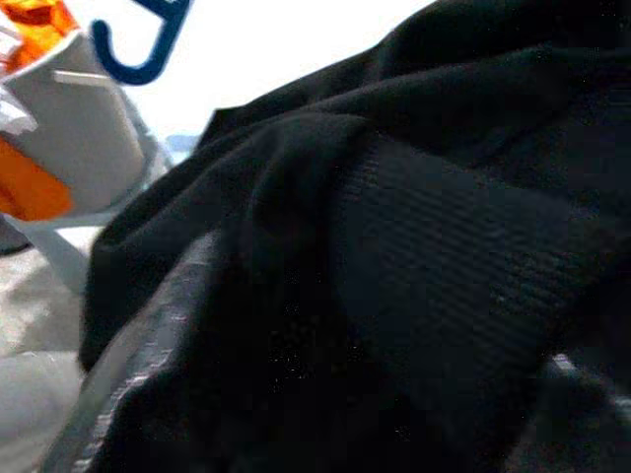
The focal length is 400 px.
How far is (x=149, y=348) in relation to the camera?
0.062 meters

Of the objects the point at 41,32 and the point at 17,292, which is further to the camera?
the point at 17,292

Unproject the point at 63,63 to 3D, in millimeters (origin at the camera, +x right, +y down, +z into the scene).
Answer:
(-347, -234, 548)

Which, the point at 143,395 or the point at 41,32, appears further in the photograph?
the point at 41,32

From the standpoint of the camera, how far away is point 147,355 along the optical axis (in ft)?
0.201

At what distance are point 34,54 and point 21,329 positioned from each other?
2.293ft

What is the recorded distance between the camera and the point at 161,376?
6.0 cm

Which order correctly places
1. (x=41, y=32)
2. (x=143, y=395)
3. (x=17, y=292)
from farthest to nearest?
(x=17, y=292) → (x=41, y=32) → (x=143, y=395)

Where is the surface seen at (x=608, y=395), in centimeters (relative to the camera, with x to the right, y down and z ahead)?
(4.4, 2.5, 6.0)

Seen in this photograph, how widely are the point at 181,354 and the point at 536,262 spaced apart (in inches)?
2.21

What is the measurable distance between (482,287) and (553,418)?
0.080ft

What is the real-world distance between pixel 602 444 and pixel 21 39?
72.9cm

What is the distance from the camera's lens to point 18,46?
0.546m

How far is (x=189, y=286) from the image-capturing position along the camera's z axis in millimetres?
74

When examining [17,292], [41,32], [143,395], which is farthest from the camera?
[17,292]

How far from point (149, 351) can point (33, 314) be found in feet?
3.751

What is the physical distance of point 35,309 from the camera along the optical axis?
3.215ft

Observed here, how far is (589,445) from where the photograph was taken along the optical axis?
2.39 inches

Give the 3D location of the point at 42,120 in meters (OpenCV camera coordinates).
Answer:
(-0.387, -0.160, 0.566)

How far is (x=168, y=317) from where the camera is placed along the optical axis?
0.220 ft

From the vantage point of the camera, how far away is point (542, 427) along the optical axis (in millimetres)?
63
